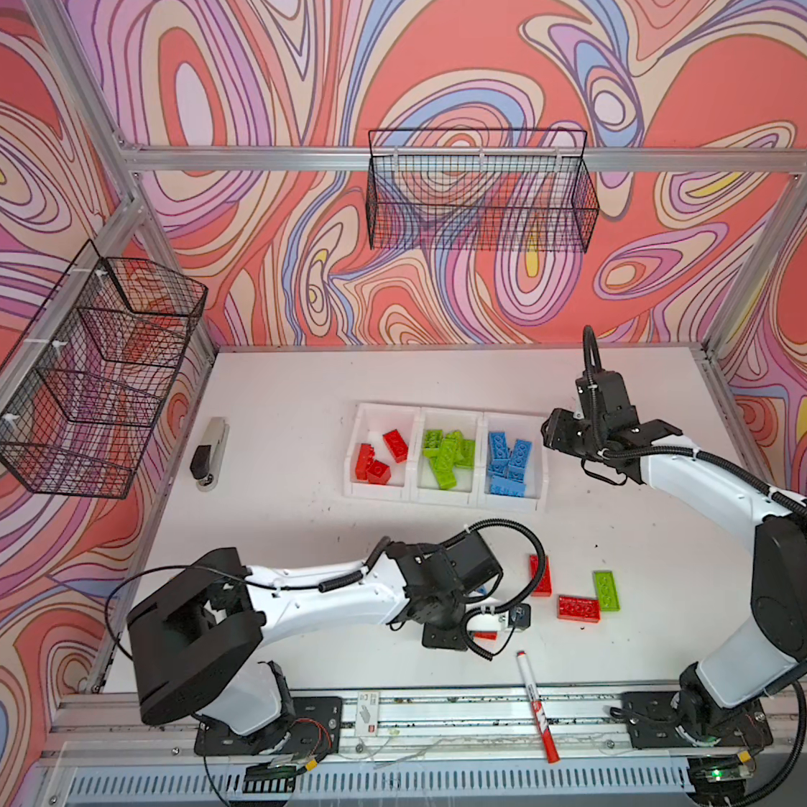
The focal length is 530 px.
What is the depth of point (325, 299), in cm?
118.3
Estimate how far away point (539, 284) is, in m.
1.164
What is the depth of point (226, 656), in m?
0.418
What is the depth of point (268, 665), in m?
0.658
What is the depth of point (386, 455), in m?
1.035
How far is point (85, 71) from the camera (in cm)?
81.1
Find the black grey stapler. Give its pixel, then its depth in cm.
(205, 463), 98.2 cm
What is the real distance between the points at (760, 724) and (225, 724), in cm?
71.6
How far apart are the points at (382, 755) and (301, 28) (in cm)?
107.0
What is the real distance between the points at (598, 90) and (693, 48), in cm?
14.7
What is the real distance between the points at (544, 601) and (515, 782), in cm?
25.0
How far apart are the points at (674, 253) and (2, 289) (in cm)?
115.4
